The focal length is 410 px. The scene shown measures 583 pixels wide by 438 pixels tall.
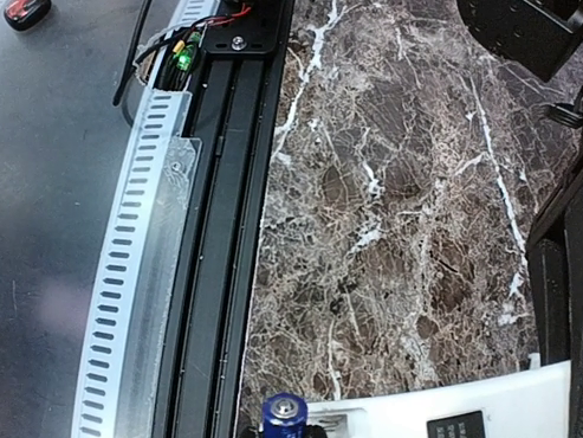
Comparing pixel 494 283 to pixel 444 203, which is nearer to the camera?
pixel 494 283

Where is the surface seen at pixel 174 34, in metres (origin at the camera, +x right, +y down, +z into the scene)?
(-0.123, -0.197, 0.390)

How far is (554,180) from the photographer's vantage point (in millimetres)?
308

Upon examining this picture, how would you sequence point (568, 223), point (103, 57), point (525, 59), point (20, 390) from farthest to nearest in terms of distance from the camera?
point (103, 57) > point (20, 390) > point (525, 59) > point (568, 223)

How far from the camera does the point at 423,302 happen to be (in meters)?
0.28

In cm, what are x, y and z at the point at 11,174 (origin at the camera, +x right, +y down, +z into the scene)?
(-28.0, -4.8, 33.9)

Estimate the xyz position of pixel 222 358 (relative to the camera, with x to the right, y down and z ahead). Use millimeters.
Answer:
(-49, 99, 276)

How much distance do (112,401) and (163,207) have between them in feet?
0.52

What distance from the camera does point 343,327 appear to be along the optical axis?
0.904ft

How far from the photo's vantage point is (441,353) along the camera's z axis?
10.41 inches

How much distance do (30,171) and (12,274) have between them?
0.10m

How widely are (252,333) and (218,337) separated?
0.084ft

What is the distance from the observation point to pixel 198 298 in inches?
11.40

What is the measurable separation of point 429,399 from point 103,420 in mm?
256

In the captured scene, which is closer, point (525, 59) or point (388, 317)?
point (525, 59)

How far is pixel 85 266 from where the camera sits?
299mm

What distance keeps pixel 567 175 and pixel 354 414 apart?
0.12 meters

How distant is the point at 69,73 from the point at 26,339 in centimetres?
28.0

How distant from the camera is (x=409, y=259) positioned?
29.1 cm

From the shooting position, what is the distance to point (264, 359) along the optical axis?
27.0cm

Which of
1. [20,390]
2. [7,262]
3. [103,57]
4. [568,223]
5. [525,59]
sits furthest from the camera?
[103,57]

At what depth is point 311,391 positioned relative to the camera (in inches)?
10.26

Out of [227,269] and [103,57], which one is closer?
[227,269]
